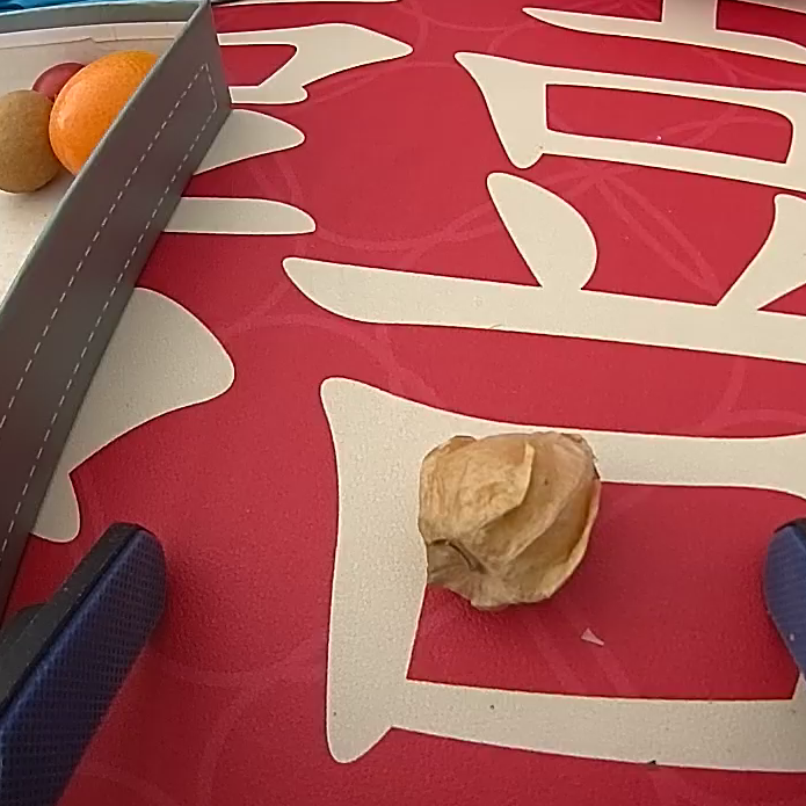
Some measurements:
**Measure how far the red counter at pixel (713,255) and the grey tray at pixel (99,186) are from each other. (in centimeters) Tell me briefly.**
13.3 centimeters

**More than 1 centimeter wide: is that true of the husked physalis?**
yes

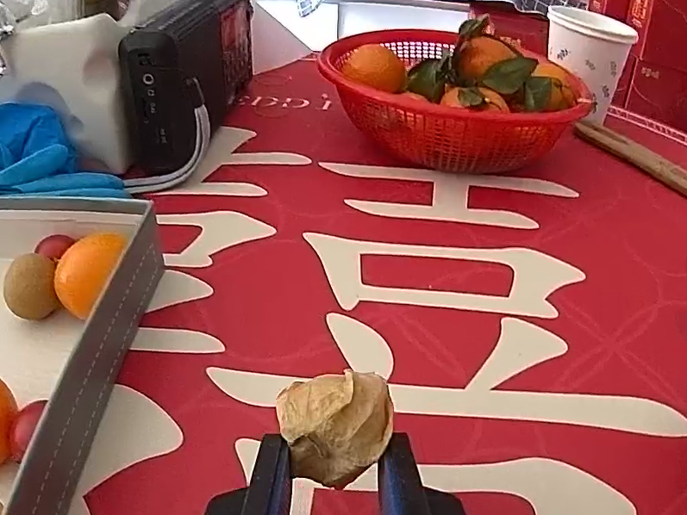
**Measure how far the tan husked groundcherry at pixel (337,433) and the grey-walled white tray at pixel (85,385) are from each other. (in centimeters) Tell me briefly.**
9.3 centimeters

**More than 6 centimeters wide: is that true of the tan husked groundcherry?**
no

